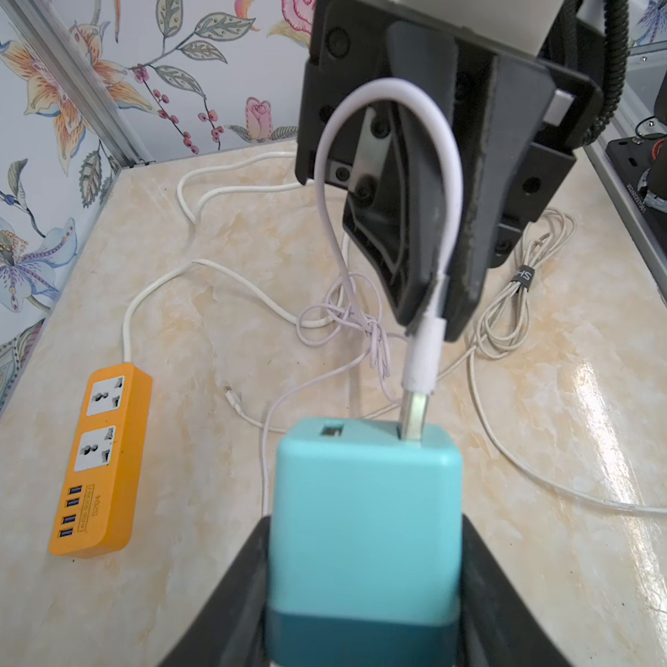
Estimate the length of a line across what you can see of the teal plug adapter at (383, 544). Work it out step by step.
Real size ≈ 3.7 cm
Endpoints: (269, 540), (461, 547)
Size in the image = sqrt((461 - 269)^2 + (547 - 540)^2) = 192 px
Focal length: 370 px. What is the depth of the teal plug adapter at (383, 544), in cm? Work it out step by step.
Distance from the camera = focal length * real size / size in the image = 370 * 3.7 / 192 = 7.1 cm
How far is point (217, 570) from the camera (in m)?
0.301
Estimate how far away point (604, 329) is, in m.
0.357
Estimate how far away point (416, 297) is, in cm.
8.8
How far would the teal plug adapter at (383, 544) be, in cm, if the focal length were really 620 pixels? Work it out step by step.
Distance from the camera = focal length * real size / size in the image = 620 * 3.7 / 192 = 11.9 cm
